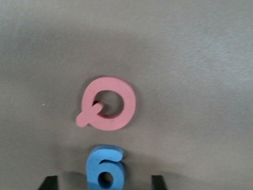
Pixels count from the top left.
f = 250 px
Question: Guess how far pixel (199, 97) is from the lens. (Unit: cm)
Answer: ~15.3 cm

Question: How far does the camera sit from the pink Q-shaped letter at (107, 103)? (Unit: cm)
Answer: ~15.4 cm

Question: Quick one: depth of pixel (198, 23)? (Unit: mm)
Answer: ~146 mm

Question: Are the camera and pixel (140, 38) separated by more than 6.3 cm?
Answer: Yes

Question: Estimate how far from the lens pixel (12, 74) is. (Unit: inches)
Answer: ~6.0 in

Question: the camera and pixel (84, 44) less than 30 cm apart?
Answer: Yes

